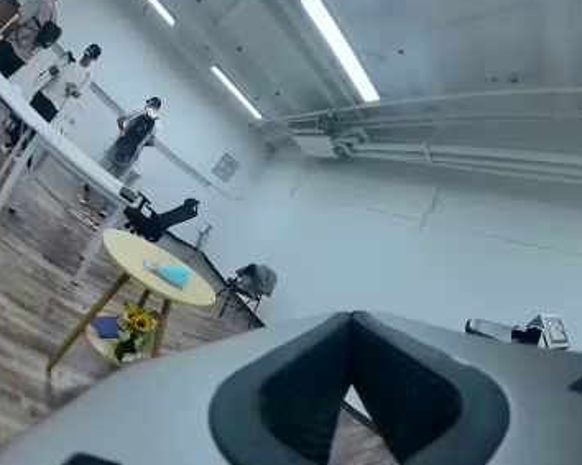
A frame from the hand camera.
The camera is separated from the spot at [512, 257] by 1.91 m.
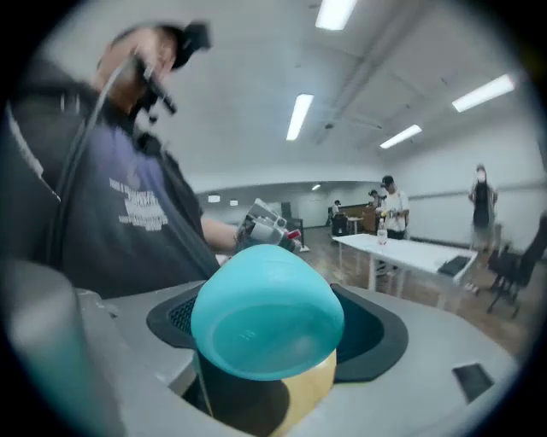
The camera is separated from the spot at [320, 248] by 4.18 m.
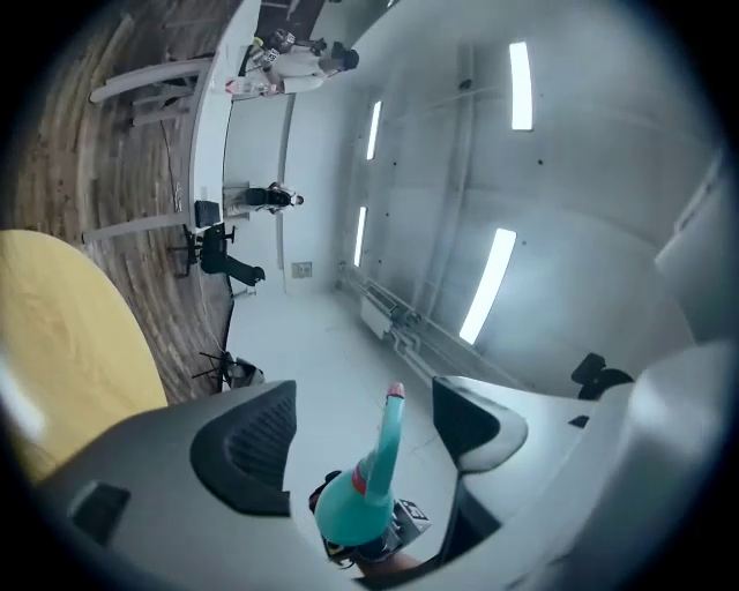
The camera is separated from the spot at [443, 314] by 3.02 m.
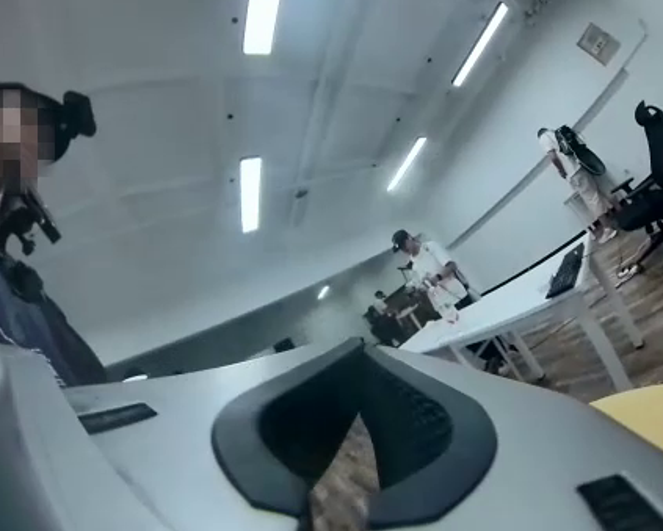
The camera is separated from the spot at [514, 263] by 4.16 m.
